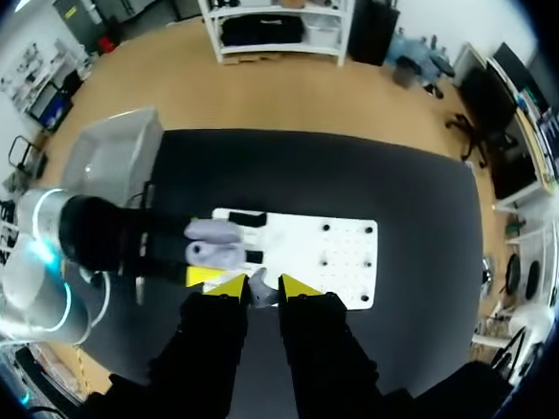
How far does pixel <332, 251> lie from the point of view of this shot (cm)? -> 33.1
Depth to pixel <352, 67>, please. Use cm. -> 147.0
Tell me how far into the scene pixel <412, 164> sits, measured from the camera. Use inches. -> 14.9
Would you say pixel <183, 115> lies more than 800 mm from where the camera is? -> Yes
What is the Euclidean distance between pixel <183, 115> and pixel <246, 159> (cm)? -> 136.0
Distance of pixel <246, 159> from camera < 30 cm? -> No
